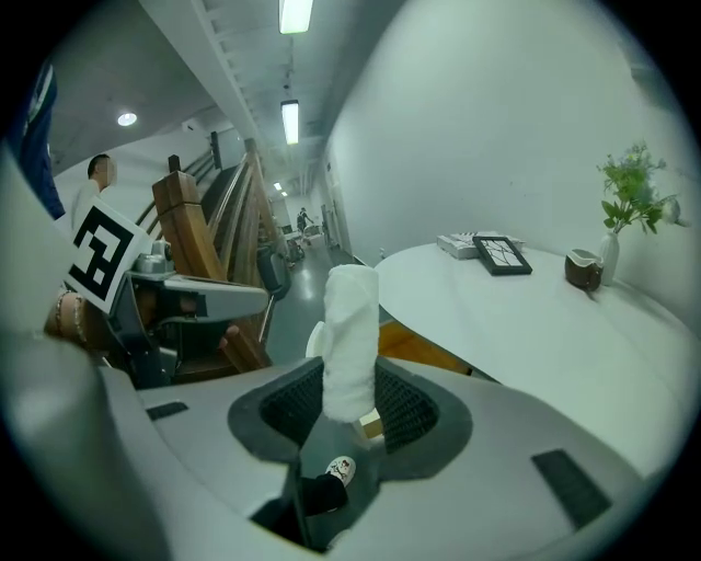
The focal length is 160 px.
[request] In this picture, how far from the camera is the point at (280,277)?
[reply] 6.7 ft or so.
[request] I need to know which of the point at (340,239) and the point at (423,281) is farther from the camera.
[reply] That's the point at (340,239).
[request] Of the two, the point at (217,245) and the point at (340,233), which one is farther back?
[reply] The point at (340,233) is further away.
